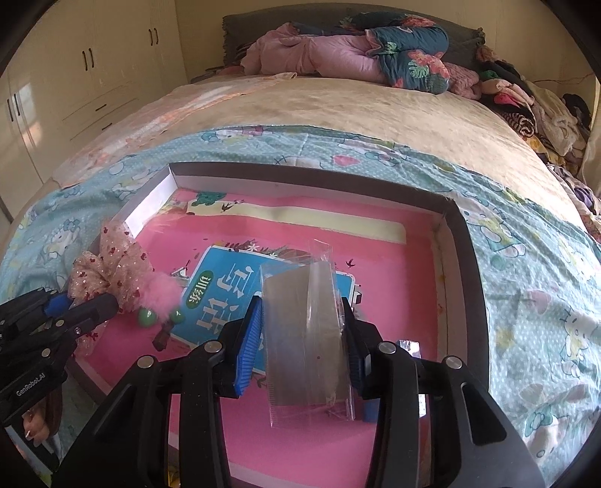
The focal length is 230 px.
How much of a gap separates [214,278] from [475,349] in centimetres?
18.5

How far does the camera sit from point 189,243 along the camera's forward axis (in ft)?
0.628

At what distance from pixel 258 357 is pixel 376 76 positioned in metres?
1.077

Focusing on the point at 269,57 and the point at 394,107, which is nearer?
the point at 394,107

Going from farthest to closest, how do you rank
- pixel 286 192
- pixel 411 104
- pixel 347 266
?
pixel 411 104 → pixel 286 192 → pixel 347 266

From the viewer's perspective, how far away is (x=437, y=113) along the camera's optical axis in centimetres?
48.7

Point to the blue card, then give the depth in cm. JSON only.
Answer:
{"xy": [222, 297], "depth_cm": 15.4}

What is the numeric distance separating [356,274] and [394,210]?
0.241 ft

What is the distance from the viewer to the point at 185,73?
1.898 meters

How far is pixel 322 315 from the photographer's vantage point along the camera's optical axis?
4.39 inches

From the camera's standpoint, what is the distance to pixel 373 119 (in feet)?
1.272

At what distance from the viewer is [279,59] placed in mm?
898

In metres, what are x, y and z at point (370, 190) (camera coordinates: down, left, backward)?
(-0.049, -0.063, -0.191)

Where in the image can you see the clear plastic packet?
(304, 338)

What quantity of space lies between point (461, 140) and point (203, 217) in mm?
507

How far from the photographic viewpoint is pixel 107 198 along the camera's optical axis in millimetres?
247

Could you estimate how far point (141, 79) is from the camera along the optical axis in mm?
1417

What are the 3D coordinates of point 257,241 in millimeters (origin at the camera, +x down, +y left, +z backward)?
(-4, 33, -187)
